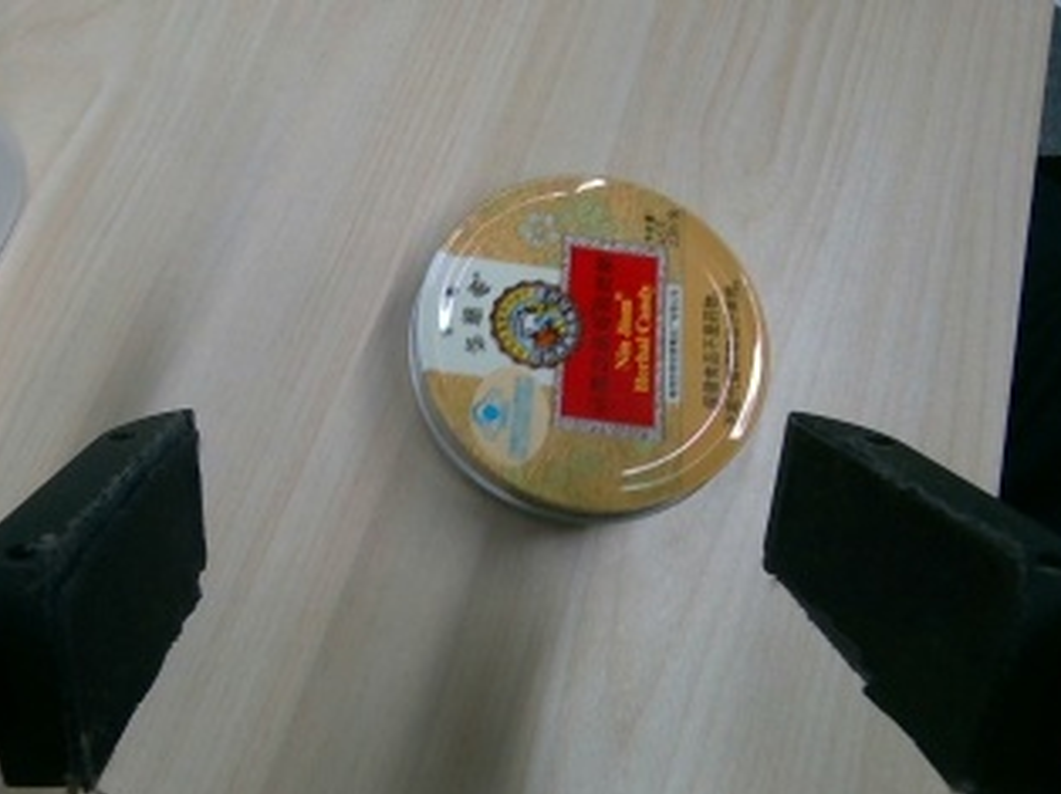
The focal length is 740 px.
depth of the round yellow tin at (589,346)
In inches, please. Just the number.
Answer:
5.6
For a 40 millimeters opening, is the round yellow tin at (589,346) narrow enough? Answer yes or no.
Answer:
No
